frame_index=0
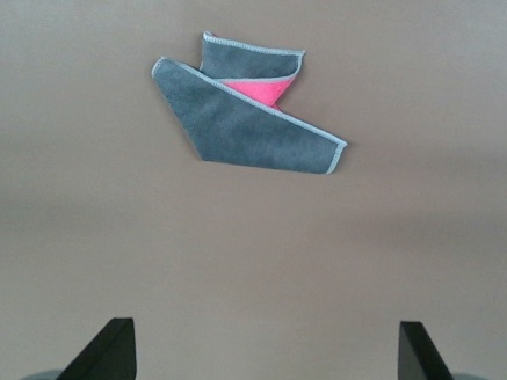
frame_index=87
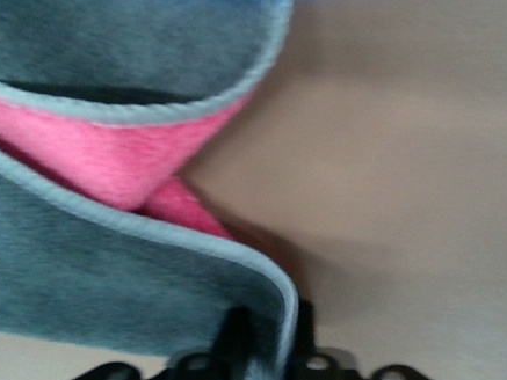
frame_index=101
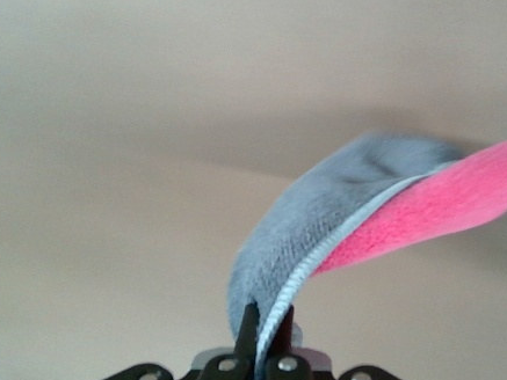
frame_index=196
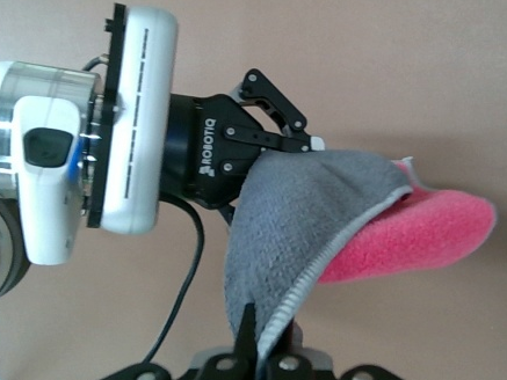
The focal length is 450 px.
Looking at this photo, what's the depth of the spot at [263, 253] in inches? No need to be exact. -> 7 in
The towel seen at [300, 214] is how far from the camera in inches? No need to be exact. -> 7 in
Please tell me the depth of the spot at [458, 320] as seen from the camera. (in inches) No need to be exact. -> 20 in
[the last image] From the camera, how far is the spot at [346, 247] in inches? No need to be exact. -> 7 in
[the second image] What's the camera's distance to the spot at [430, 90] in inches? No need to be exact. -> 4 in
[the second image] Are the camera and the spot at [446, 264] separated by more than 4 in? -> yes
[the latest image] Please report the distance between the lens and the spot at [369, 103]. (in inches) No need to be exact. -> 22 in
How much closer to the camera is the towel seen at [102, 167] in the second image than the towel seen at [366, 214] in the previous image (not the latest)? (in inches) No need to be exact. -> 2 in
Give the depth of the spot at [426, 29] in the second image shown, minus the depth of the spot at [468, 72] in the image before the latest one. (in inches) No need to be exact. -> -8 in
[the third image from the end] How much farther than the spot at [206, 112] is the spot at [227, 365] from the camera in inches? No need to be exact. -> 1 in
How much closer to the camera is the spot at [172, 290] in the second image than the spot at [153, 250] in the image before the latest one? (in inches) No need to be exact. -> 13 in
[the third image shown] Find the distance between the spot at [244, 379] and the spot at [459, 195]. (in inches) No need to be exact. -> 8 in
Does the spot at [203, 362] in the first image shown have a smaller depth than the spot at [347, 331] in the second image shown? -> no
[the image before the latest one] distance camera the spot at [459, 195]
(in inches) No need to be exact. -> 10 in
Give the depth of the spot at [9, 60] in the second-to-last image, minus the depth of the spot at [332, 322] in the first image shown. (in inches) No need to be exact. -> -6 in
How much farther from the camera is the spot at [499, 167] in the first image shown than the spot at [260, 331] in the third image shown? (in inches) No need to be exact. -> 15 in
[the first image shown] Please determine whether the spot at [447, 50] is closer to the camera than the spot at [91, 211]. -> yes
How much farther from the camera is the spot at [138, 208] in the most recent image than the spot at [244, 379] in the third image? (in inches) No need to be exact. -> 6 in
